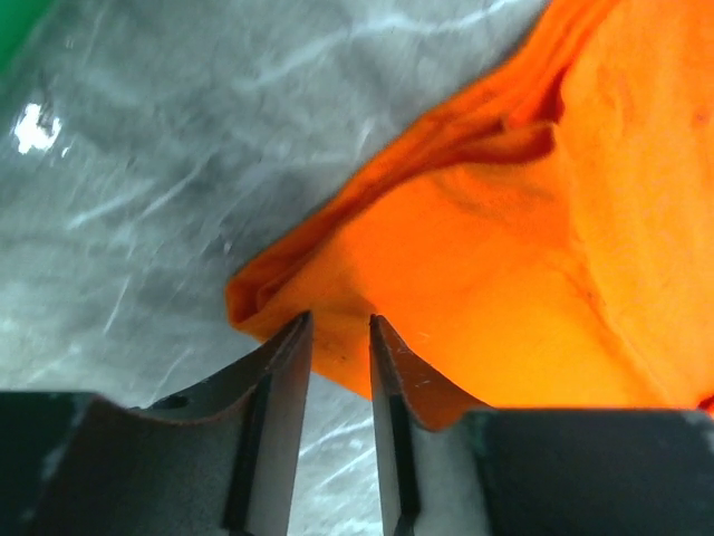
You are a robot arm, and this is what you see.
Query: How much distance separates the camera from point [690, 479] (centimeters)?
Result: About 3.0 centimeters.
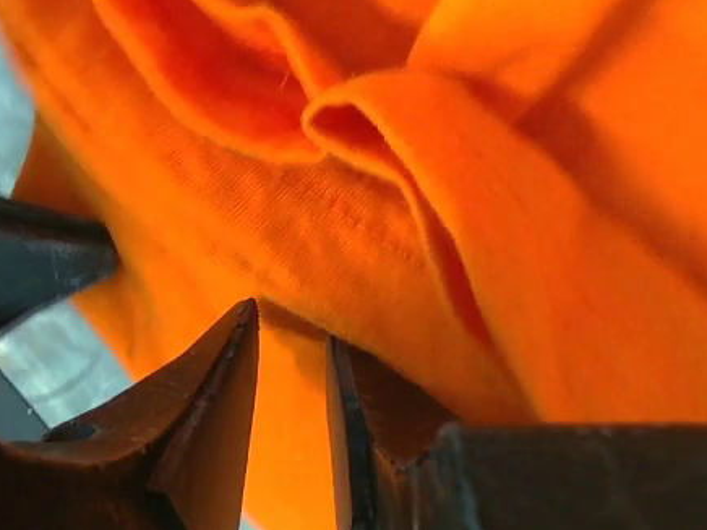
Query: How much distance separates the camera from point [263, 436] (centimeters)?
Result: About 17.6 centimeters.
